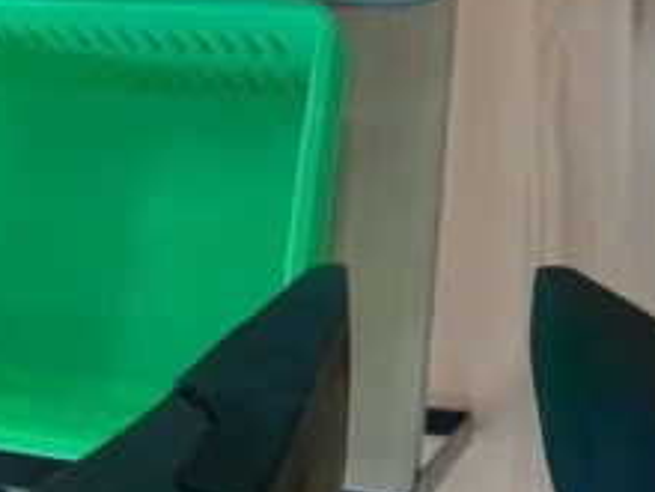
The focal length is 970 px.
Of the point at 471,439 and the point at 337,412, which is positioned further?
the point at 471,439

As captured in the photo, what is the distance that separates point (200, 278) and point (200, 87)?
5.9 cm

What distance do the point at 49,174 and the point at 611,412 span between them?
0.262 meters

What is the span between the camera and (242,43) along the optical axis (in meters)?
0.262

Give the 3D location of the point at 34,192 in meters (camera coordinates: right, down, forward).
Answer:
(-0.094, -0.018, 0.316)

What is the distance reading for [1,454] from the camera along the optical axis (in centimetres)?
26.4

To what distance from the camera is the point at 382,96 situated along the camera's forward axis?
0.975ft

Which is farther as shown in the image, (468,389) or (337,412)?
(468,389)

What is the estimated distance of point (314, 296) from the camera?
3.81 inches

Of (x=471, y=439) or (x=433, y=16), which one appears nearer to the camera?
(x=433, y=16)

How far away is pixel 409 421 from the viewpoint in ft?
0.923

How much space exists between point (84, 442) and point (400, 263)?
10.3cm

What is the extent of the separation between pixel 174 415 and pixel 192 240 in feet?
0.758

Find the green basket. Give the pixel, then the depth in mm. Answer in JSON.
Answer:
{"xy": [55, 198], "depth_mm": 314}

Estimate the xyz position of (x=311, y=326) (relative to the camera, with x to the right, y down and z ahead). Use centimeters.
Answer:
(-0.1, 0.7, 8.9)

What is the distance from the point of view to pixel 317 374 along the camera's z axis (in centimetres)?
7.9

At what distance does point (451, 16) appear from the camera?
29.8cm

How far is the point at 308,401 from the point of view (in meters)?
0.074
